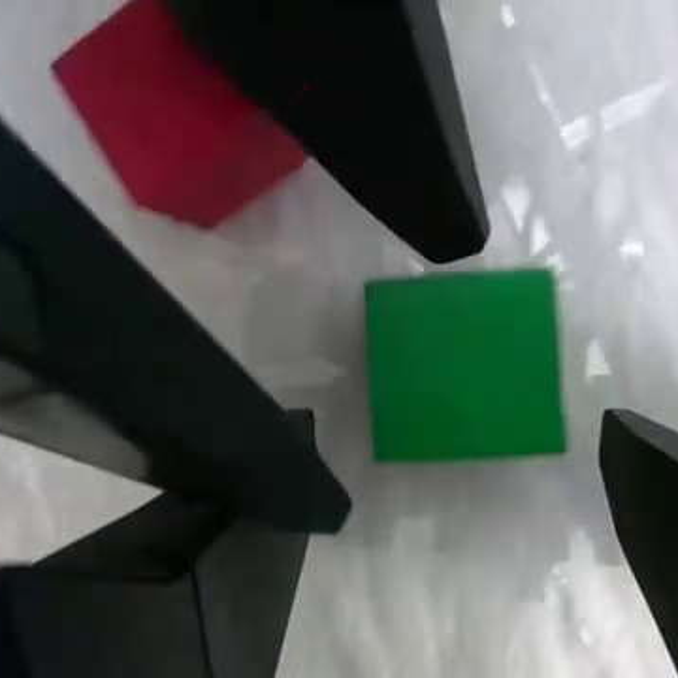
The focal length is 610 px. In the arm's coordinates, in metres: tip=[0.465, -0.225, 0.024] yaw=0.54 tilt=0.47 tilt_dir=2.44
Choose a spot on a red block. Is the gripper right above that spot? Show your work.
Red block: pixel (177, 121)
Spot straight below the gripper: (453, 444)
Offset right in the picture ≈ -0.047 m
Offset up in the picture ≈ 0.057 m
Picture right, in the arm's axes = (cos(yaw), sin(yaw)) = (cos(0.54), sin(0.54)) = (0.858, 0.514)
Picture up, in the arm's axes = (-sin(yaw), cos(yaw)) = (-0.514, 0.858)
Move = offset right × picture right + offset up × picture up = -0.047 × (0.858, 0.514) + 0.057 × (-0.514, 0.858) = (-0.070, 0.025) m
Target = tip + move = (0.465, -0.225) + (-0.070, 0.025) = (0.395, -0.200) m
Distance to move = √((-0.070)² + 0.025²) = 0.074 m
Lined up (within 0.02 m)? 0.074 ≥ 0.02, so no
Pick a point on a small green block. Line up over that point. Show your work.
Small green block: pixel (464, 364)
Spot straight below the gripper: (453, 444)
Offset right in the picture ≈ 0.002 m
Offset up in the picture ≈ 0.015 m
Picture right, in the arm's axes = (cos(yaw), sin(yaw)) = (cos(0.54), sin(0.54)) = (0.858, 0.514)
Picture up, in the arm's axes = (-sin(yaw), cos(yaw)) = (-0.514, 0.858)
Move = offset right × picture right + offset up × picture up = 0.002 × (0.858, 0.514) + 0.015 × (-0.514, 0.858) = (-0.006, 0.014) m
Target = tip + move = (0.465, -0.225) + (-0.006, 0.014) = (0.459, -0.211) m
Distance to move = √((-0.006)² + 0.014²) = 0.015 m
Lined up before moving (within 0.02 m)? 0.015 < 0.02, so yes
